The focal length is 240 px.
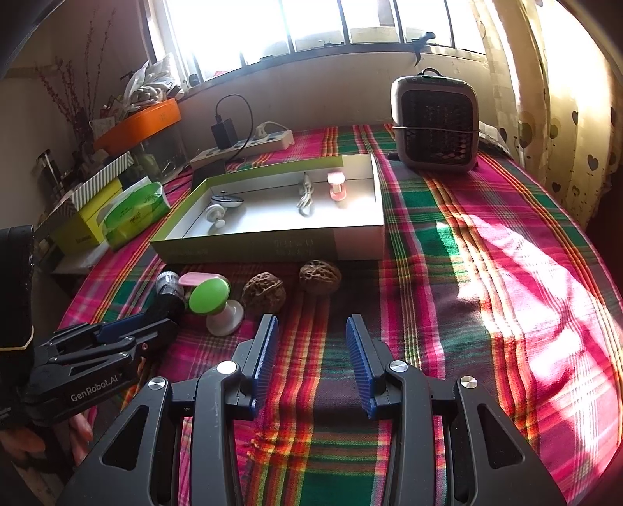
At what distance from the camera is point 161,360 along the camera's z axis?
15.9 centimetres

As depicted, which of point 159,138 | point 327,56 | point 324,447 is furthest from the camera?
point 159,138

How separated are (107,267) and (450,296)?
1.499 feet

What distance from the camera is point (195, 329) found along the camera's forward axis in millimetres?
177

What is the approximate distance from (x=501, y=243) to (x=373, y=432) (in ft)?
0.647

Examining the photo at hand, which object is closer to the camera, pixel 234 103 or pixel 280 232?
pixel 280 232

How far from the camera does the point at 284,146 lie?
1.491ft

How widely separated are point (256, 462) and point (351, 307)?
122 millimetres

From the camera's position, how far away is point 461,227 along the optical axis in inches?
7.77

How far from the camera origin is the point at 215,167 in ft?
1.467

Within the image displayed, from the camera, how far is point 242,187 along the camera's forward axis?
326 mm

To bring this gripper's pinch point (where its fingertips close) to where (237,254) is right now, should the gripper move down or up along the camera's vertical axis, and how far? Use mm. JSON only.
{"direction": "up", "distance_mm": 43}

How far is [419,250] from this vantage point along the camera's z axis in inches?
7.39

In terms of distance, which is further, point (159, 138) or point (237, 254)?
point (159, 138)

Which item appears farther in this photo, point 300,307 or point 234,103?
point 234,103

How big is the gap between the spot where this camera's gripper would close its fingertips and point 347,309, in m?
0.045

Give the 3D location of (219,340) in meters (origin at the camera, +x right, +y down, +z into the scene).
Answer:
(-0.069, 0.060, 0.166)

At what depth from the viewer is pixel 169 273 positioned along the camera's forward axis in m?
0.198

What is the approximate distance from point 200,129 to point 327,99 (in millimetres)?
381

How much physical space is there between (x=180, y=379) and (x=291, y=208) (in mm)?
212

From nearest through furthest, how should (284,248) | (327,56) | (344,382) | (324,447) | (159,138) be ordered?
1. (324,447)
2. (344,382)
3. (284,248)
4. (327,56)
5. (159,138)

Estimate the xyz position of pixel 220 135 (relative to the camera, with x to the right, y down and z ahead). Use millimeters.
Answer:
(-205, -291, 471)

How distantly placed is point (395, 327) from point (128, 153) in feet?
2.140

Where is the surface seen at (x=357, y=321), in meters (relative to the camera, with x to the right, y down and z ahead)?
(0.023, 0.029, 0.110)

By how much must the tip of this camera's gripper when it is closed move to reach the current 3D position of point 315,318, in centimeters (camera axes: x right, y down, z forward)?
(0.3, 0.4, 3.7)

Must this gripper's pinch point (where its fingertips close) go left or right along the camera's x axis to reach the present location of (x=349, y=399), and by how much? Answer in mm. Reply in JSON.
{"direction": "right", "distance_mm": 21}

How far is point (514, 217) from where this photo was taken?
0.192 metres
